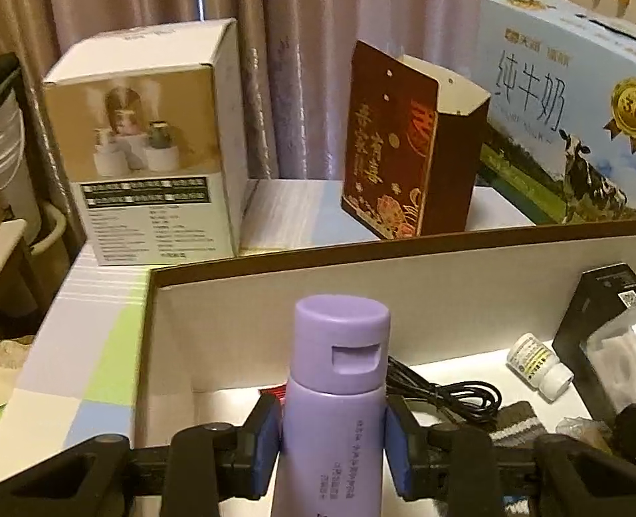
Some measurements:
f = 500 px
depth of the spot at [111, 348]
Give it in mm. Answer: ~359 mm
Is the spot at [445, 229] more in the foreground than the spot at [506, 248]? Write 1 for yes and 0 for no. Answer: 0
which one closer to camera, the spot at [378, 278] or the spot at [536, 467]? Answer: the spot at [536, 467]
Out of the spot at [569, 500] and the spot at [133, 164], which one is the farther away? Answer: the spot at [133, 164]
